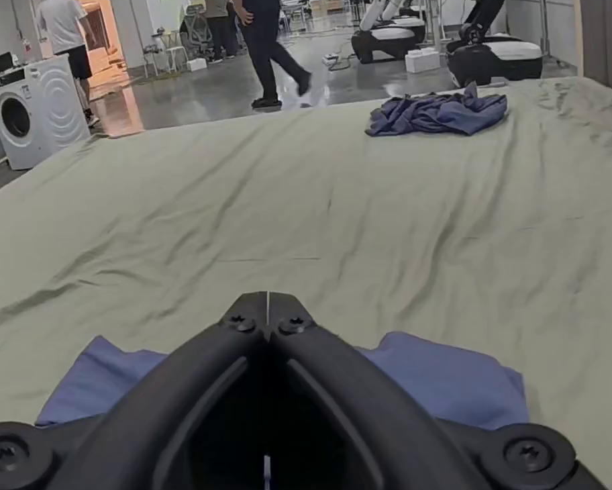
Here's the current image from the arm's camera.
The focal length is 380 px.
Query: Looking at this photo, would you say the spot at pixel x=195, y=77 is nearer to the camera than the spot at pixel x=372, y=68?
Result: no
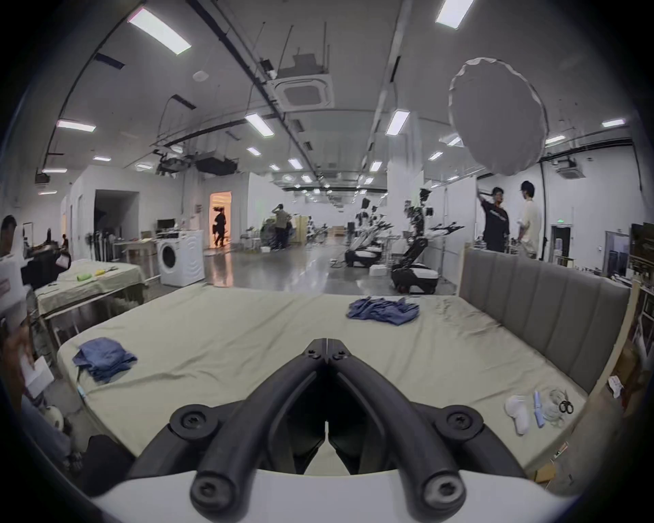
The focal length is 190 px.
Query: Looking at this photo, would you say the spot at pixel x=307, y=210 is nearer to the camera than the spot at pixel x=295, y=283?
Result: no
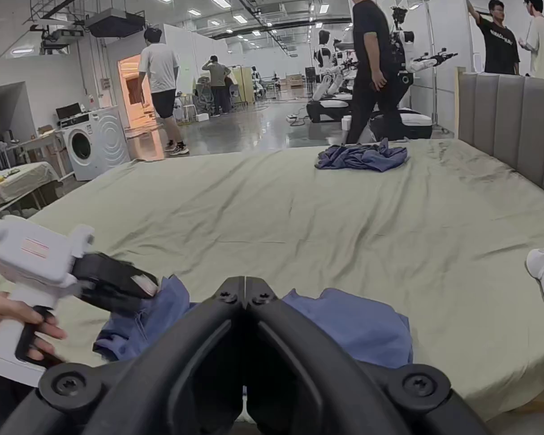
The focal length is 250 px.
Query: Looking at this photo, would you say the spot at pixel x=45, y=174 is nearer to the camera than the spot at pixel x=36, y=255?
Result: no
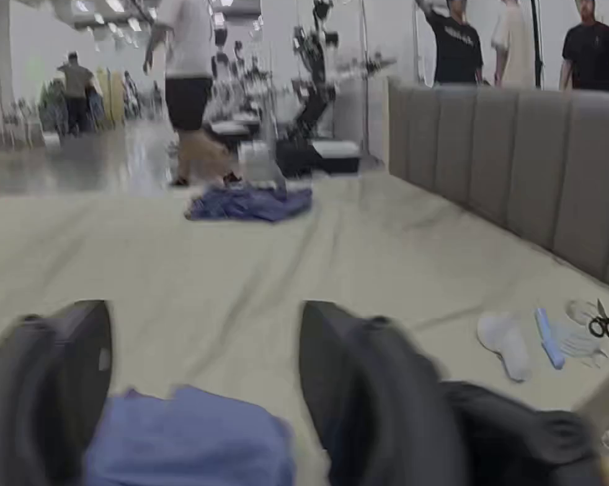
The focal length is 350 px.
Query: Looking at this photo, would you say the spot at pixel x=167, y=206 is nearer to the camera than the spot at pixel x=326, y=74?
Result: yes
